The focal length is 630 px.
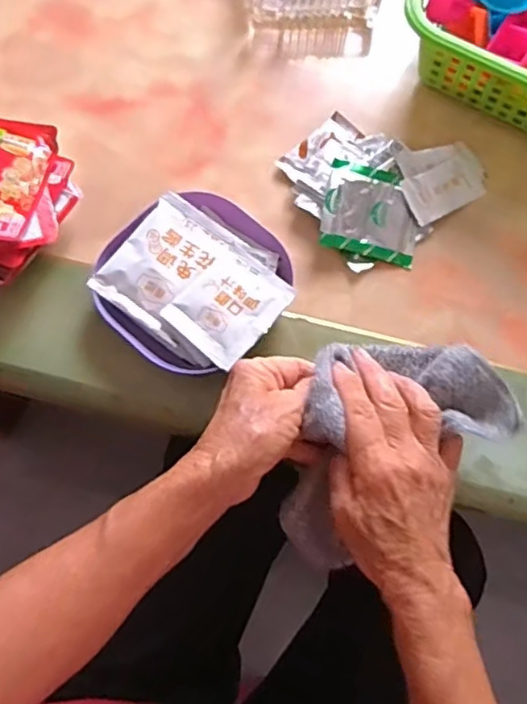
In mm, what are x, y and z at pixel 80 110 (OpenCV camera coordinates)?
(-156, -207, 531)

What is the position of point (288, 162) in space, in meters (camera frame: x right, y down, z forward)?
(0.020, -0.157, 0.512)

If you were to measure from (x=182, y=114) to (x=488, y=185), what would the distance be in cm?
26.5

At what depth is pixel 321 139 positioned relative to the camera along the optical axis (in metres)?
0.515

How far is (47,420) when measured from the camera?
92.7 cm

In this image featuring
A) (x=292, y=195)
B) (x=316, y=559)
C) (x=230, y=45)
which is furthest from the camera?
(x=230, y=45)

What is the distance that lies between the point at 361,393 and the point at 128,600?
18.5 centimetres

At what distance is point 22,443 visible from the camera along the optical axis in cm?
93.5

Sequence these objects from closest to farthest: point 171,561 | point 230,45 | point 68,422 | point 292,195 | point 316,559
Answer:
point 171,561 → point 316,559 → point 292,195 → point 230,45 → point 68,422

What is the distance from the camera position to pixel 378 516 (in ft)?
1.239

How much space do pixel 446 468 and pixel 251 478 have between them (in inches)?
5.08

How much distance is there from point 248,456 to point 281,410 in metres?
0.039

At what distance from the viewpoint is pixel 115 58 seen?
1.800 ft

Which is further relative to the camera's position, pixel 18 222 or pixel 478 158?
pixel 478 158

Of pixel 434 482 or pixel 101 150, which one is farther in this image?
pixel 101 150

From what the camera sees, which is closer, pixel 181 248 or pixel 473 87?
pixel 181 248

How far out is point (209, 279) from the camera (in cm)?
45.4

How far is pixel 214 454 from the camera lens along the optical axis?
366 millimetres

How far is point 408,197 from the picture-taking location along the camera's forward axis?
494 millimetres

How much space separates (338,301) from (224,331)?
0.095m

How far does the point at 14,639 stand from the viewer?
12.53 inches

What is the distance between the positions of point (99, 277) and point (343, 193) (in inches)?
7.73

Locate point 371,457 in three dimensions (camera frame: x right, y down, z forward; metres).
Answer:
(0.065, 0.063, 0.383)
